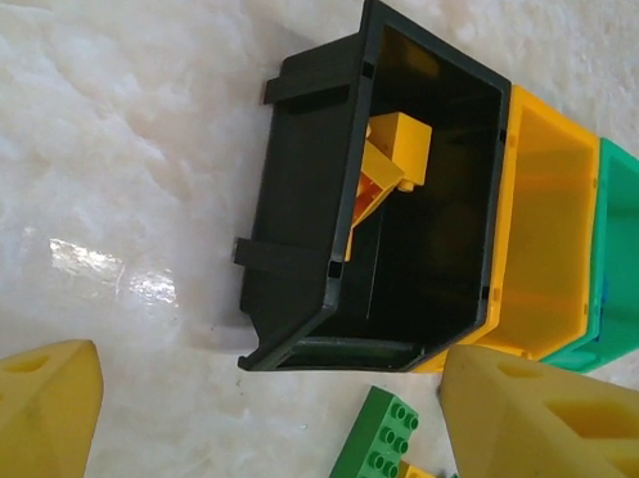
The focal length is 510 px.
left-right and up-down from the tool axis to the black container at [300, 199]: Right 0.5 inches, then down 1.7 inches
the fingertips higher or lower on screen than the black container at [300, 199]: Lower
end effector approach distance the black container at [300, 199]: 5.9 inches
